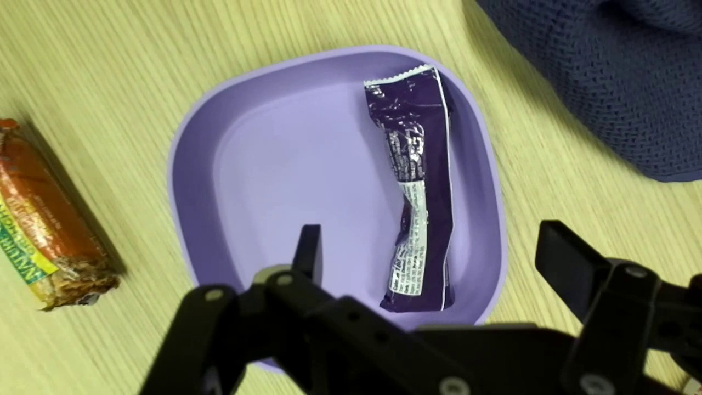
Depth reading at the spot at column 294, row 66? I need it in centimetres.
21.4 cm, roughly.
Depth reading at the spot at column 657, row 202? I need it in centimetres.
25.0 cm, roughly.
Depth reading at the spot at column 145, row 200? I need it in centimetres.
26.0 cm, roughly.
